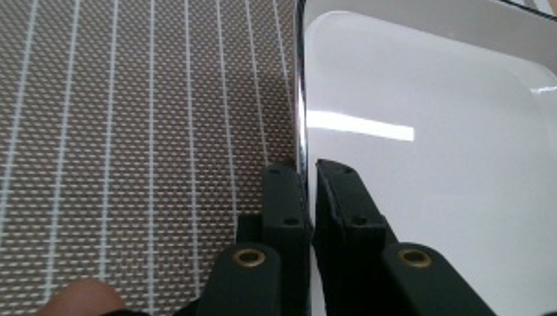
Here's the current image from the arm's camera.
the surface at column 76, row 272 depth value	10.3 cm
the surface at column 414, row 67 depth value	15.7 cm
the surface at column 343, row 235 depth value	7.4 cm
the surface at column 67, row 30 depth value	13.3 cm
